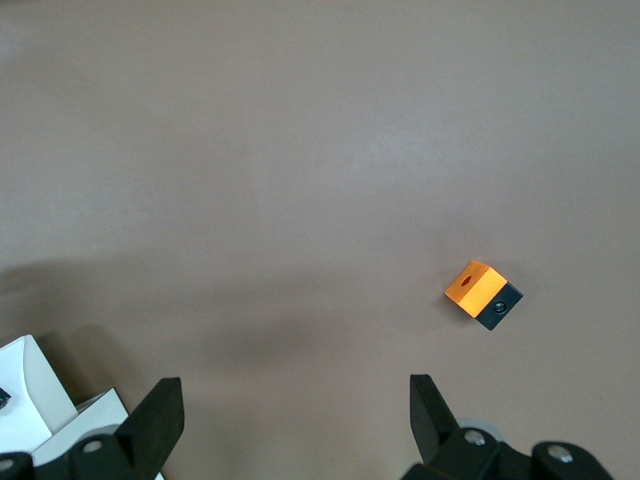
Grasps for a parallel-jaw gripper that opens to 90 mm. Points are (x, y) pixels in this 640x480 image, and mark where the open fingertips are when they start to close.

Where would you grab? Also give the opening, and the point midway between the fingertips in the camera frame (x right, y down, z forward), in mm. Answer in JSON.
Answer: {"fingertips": [[456, 308], [507, 277]], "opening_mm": 90, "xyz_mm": [242, 79, 586]}

